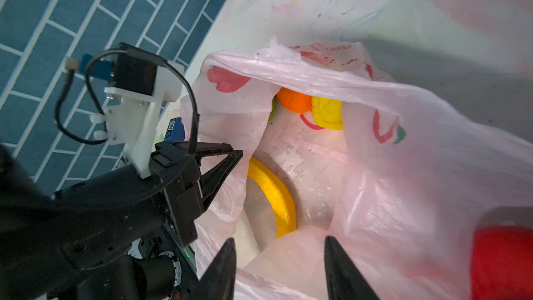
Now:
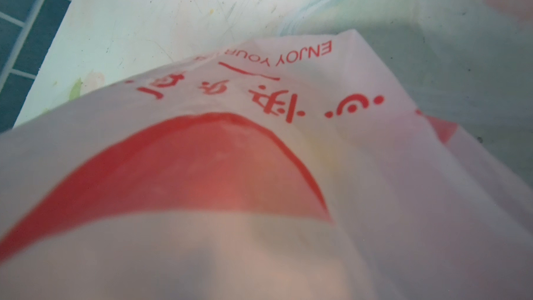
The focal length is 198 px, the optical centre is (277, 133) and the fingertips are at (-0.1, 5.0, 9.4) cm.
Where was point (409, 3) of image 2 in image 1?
[412, 19]
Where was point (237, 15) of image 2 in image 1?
[316, 26]
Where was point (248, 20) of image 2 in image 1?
[322, 29]
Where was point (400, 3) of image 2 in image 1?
[407, 19]
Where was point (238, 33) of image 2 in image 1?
[316, 35]
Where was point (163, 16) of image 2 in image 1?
[272, 27]
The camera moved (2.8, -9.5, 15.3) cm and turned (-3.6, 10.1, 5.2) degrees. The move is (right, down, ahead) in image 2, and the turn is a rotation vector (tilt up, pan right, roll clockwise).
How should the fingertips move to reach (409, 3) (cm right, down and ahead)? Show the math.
Match in image 1: (412, 19)
Lens distortion: small
Without the rotation = (412, 19) rotated by (3.6, -10.1, -5.2) degrees = (360, 4)
Parallax in x = 360 - 409 = -49 px
Pixels from centre = 360 - 277 = 83 px
Depth = (focal length * move right - pixels from centre * move ahead) / parallax = (198 * 2.8 - 83 * 15.3) / (-49) = (554.4 - 1269.9) / (-49) = -715.5 / (-49) = 14.6 cm
Right of the camera: about 9.8 cm
Down from the camera: about -9.0 cm
Offset = (right, down, depth) - fingertips = (9.8, -9.0, 14.6) - (-0.1, 5.0, 9.4) = (9.9, -14.0, 5.2) cm
If I closed now, would that point be between the fingertips? no
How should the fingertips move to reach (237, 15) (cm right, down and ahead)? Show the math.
Match in image 1: (316, 26)
Lens distortion: small
Without the rotation = (316, 26) rotated by (3.6, -10.1, -5.2) degrees = (271, 9)
Parallax in x = 271 - 237 = 34 px
Pixels from centre = 271 - 277 = -6 px
Depth = (focal length * move right - pixels from centre * move ahead) / parallax = (198 * 2.8 - (-6) * 15.3) / 34 = (554.4 - (-91.8)) / 34 = 646.2 / 34 = 19.0 cm
Right of the camera: about -3.8 cm
Down from the camera: about -10.6 cm
Offset = (right, down, depth) - fingertips = (-3.8, -10.6, 19.0) - (-0.1, 5.0, 9.4) = (-3.7, -15.6, 9.6) cm
If I closed now, would that point be between the fingertips? no
